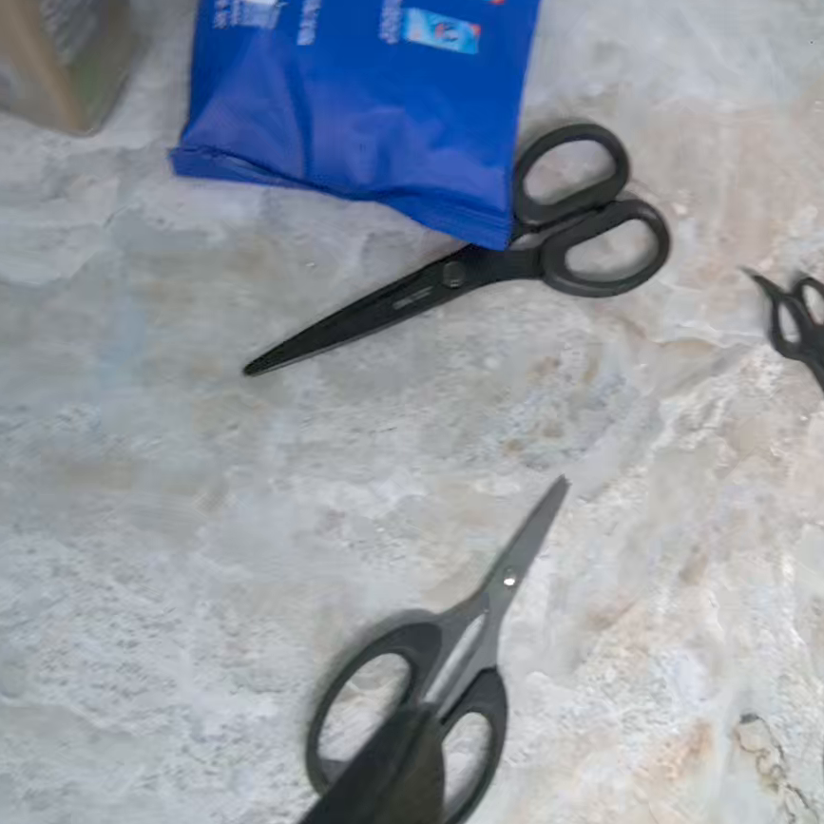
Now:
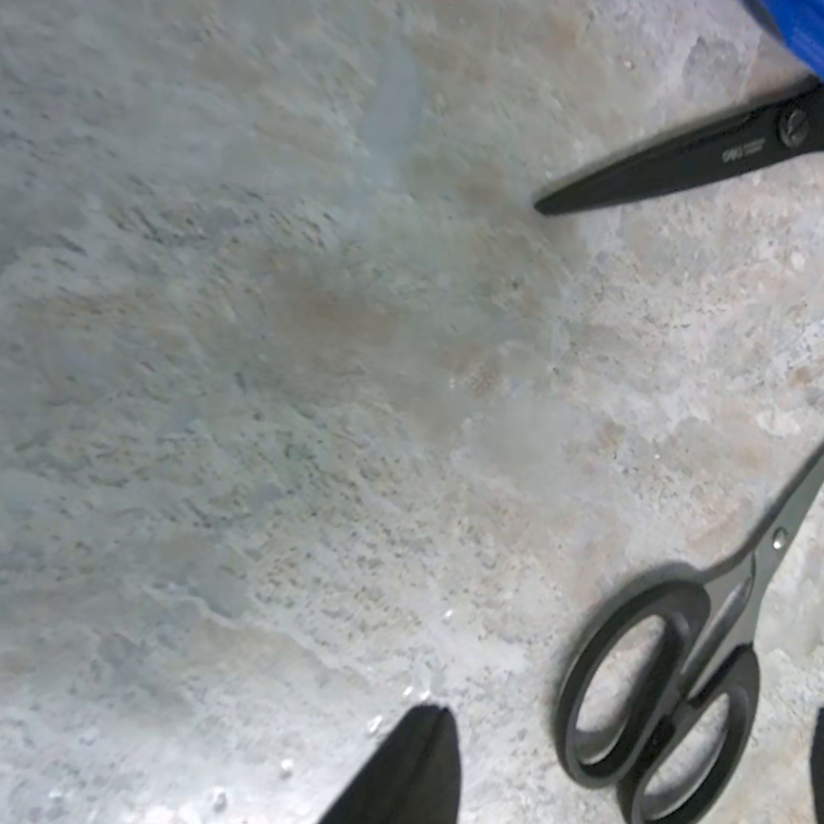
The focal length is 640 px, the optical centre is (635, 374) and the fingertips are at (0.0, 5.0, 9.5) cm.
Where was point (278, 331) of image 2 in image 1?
[44, 491]
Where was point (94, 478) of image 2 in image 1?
out of view
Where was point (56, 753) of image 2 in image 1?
out of view
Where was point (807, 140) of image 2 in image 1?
[468, 279]
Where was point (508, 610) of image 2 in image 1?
[255, 667]
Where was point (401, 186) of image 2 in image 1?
[134, 381]
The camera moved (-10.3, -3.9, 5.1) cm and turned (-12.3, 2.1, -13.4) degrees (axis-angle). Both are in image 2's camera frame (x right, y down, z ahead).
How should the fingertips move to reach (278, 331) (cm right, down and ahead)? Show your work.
In image 1: (44, 491)
Lens distortion: small
With the camera's turn undone = (44, 491) rotated by (12.3, -2.1, 13.4) degrees = (-1, 207)
Disparity in x = -1 - 278 = -279 px
Pixels from centre = -1 - 635 = -636 px
Depth = (focal length · move right - pixels from centre · move ahead) / disparity = (640 · (-10.3) - (-636) · 5.1) / (-279) = (-6592 - (-3243.6)) / (-279) = -3348.4 / (-279) = 12.0 cm
Right of the camera = (x - centre x) · depth / focal length = (278 - 635) · 12.0 / 640 = -6.7 cm
Down from the camera = (y - centre y) · depth / focal length = (331 - 374) · 12.0 / 640 = -0.8 cm
Offset = (right, down, depth) - fingertips = (-6.7, -0.8, 12.0) - (0.0, 5.0, 9.5) = (-6.7, -5.8, 2.5) cm
Is that point where the fingertips would close? no
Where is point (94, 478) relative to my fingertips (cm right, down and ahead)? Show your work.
In image 1: out of view, so can't triangulate
Depth by eye ≈ 10.6 cm
Right of the camera = (x - centre x) · depth / focal length = (94 - 635) · 10.6 / 640 = -9.0 cm
Down from the camera = (y - centre y) · depth / focal length = (478 - 374) · 10.6 / 640 = 1.7 cm
Offset = (right, down, depth) - fingertips = (-9.0, 1.7, 10.6) - (0.0, 5.0, 9.5) = (-9.0, -3.3, 1.1) cm
Is that point where the fingertips would close? no
